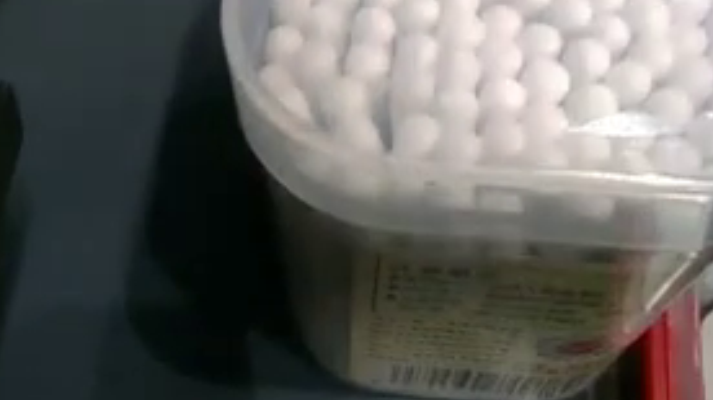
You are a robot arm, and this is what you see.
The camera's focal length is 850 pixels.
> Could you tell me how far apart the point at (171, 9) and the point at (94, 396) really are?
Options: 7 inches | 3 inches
3 inches
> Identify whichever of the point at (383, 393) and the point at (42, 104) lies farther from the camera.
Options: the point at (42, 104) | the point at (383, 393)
the point at (42, 104)
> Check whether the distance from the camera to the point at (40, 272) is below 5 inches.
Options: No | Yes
No
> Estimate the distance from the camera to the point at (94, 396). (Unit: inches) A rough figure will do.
6 inches
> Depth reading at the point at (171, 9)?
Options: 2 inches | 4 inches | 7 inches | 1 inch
7 inches
